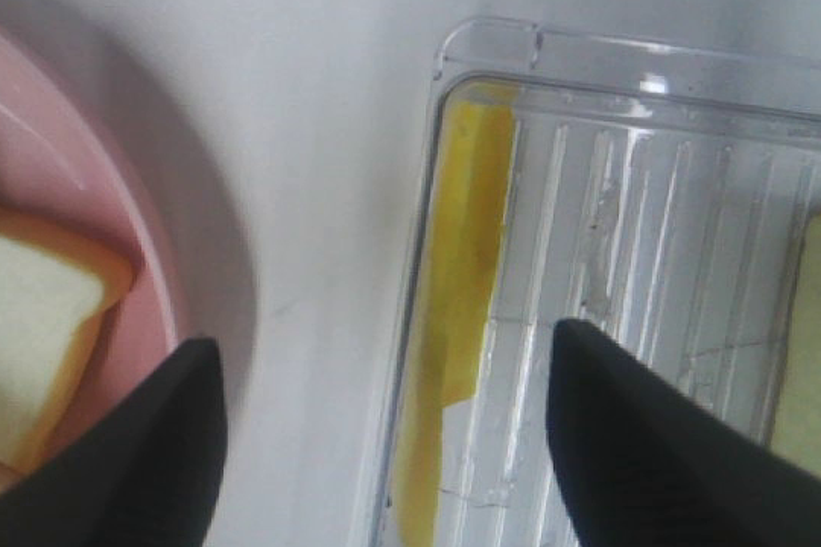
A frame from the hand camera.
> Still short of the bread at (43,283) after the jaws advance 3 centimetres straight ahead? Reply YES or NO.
YES
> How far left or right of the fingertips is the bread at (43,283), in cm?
left by 7.7 centimetres
